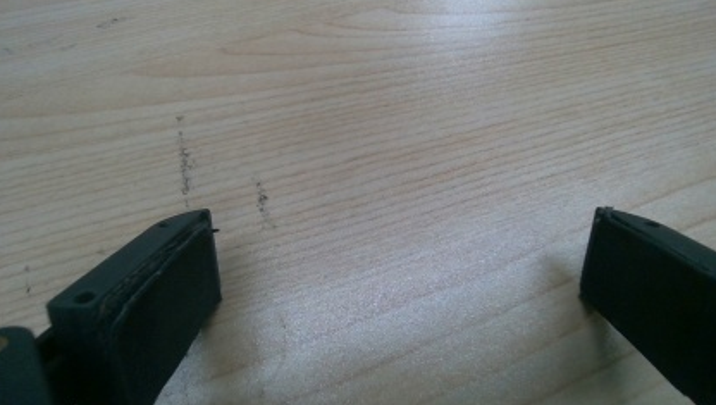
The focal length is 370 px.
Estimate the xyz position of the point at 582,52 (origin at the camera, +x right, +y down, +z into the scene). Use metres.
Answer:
(0.078, -0.052, 0.128)

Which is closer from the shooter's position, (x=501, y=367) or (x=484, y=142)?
(x=501, y=367)

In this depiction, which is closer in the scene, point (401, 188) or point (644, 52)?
point (401, 188)

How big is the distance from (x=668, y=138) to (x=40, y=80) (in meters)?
0.204

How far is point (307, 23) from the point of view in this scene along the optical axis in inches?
5.33

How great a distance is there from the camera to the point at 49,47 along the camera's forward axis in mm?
131

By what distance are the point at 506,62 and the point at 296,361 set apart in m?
0.114

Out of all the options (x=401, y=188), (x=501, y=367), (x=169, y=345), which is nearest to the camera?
(x=169, y=345)

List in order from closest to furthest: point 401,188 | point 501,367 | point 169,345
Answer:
point 169,345 → point 501,367 → point 401,188

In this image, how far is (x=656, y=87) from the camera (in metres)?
0.121

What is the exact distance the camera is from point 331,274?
0.313 feet

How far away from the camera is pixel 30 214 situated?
0.339ft

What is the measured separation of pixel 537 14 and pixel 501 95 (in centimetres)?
4.3

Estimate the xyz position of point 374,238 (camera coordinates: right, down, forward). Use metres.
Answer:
(0.004, 0.010, 0.100)

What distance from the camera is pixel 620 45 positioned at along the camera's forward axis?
13.0cm

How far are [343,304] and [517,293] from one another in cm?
4.4

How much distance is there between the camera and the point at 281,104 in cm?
11.9

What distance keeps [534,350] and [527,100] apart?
0.076 m

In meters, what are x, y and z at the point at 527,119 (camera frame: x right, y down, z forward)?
(0.053, -0.026, 0.116)

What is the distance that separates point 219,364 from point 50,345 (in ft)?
0.129

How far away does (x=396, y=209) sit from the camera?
4.06 inches

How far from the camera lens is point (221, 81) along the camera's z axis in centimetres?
12.4

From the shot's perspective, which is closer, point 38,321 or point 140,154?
point 38,321
